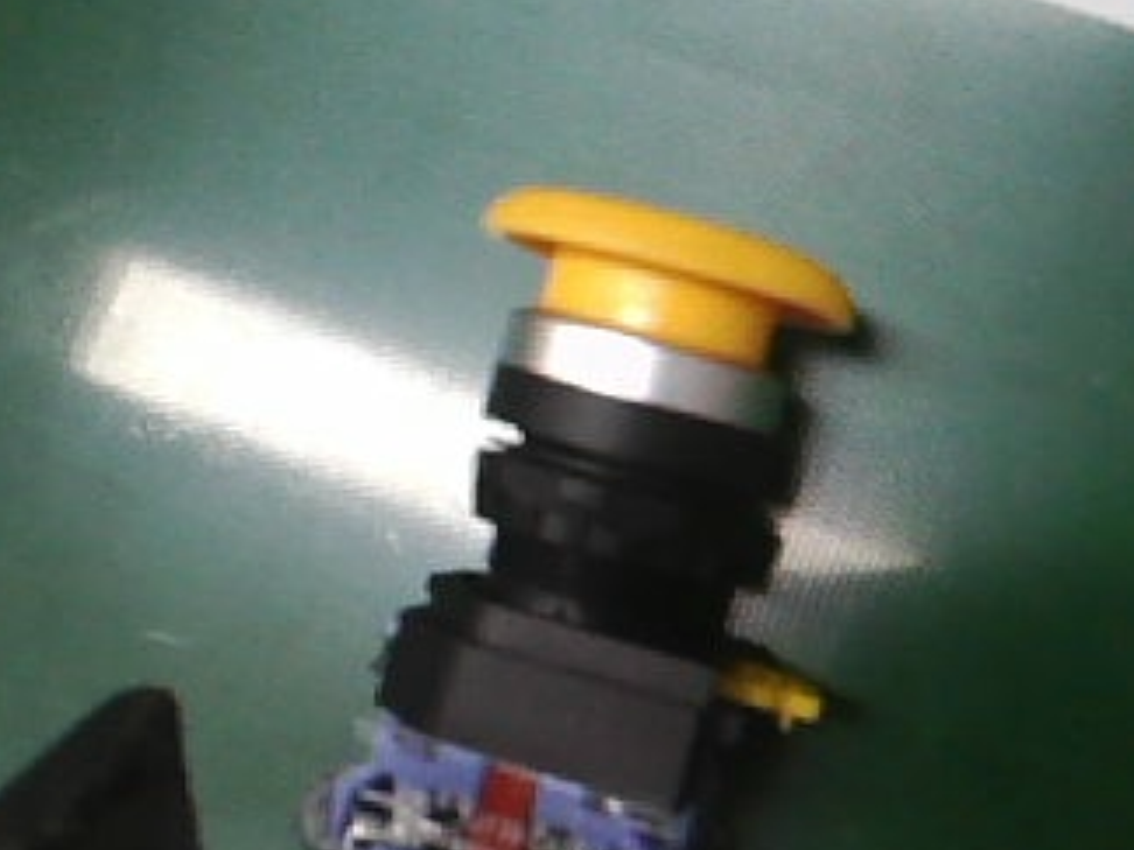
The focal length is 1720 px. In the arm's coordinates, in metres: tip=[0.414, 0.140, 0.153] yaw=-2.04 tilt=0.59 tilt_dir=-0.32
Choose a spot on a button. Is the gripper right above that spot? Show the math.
Button: at (575, 652)
Where the gripper would land: (776, 775)
Gap right in the image: about -0.016 m
Gap up in the image: about 0.011 m
Image right, in the arm's axes = (cos(yaw), sin(yaw)) = (cos(-2.04), sin(-2.04)) = (-0.452, -0.892)
Image up, in the arm's axes = (-sin(yaw), cos(yaw)) = (0.892, -0.452)
Move = gap right * image right + gap up * image up = -0.016 * (-0.452, -0.892) + 0.011 * (0.892, -0.452) = (0.017, 0.009) m
Goal = tip + move = (0.414, 0.140) + (0.017, 0.009) = (0.431, 0.149) m
Length of the move = sqrt(0.017^2 + 0.009^2) = 0.019 m
Lined up (within 0.02 m)? 0.019 < 0.02, so yes
